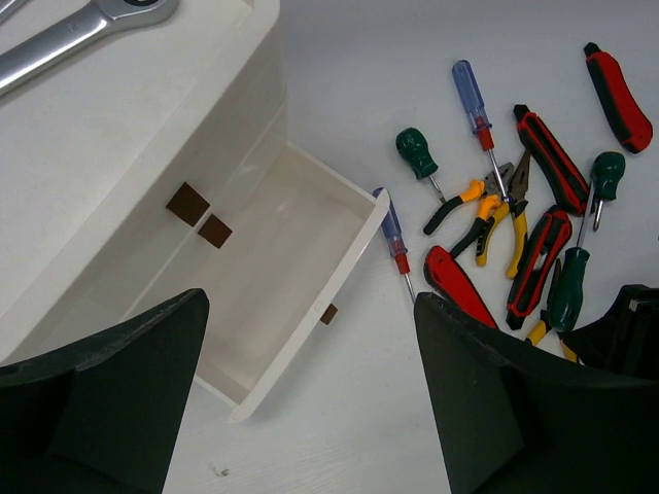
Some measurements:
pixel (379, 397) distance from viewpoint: 44.3 cm
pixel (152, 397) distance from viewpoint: 10.5 cm
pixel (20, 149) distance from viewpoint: 21.8 cm
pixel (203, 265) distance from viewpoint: 44.9 cm
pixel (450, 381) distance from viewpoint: 10.9 cm
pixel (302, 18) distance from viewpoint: 50.6 cm
